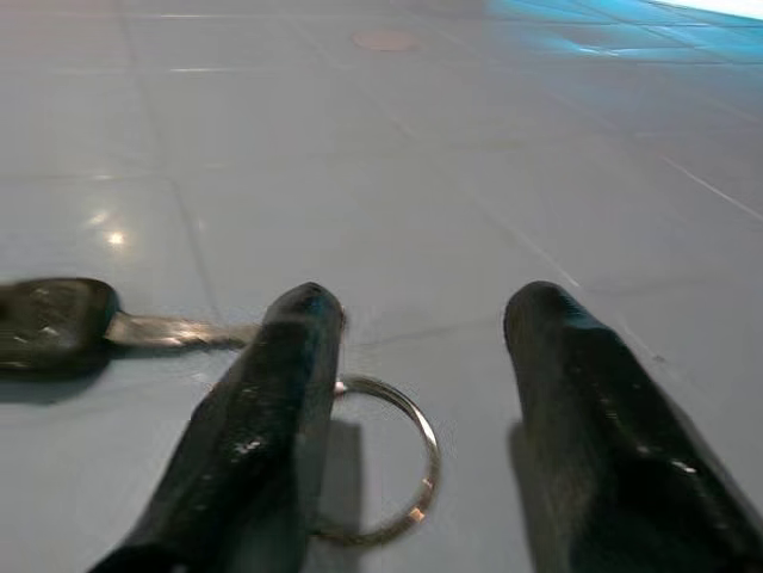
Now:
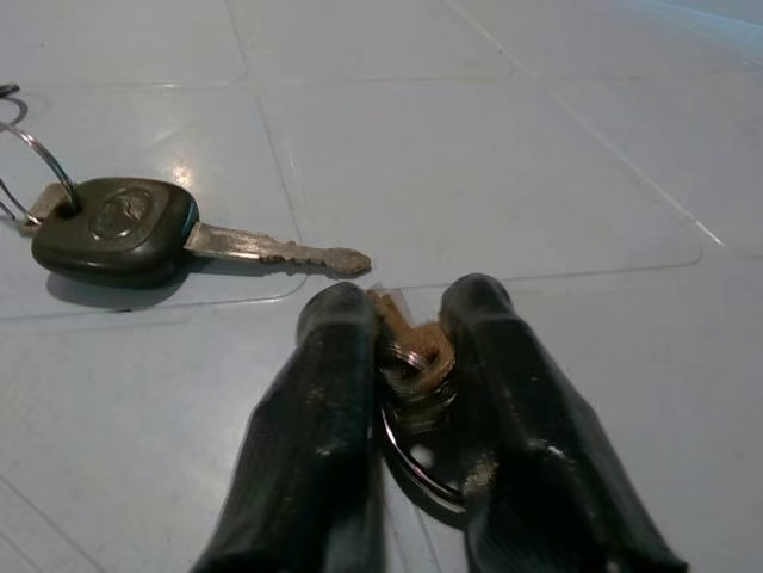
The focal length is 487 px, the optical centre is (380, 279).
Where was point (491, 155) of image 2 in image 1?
[388, 225]
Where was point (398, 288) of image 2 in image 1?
hidden
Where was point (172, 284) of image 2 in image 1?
[95, 373]
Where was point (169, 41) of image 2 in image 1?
[89, 131]
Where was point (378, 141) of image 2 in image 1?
[287, 219]
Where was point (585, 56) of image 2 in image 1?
[472, 126]
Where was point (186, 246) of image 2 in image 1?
[106, 336]
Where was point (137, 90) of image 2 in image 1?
[58, 183]
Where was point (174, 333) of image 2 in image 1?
[98, 419]
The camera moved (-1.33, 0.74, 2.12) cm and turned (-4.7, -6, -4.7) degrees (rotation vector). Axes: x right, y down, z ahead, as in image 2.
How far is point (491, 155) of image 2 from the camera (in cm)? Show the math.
Match in image 1: (388, 225)
Lens distortion: small
Corrected for the turn = (388, 225) rotated by (4.7, 6, 4.7) degrees = (446, 186)
Shift in x = 446 - 491 = -45 px
Pixels from centre = 446 - 380 = 66 px
Depth = (focal length × move right - pixels from centre × move ahead) / shift = (487 × (-1.33) - 66 × 2.12) / (-45) = (-647.71 - 139.92) / (-45) = -787.63 / (-45) = 17.5 cm
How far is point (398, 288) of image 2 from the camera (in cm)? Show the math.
Match in image 1: hidden, so can't triangulate
Depth by eye ≈ 12.7 cm
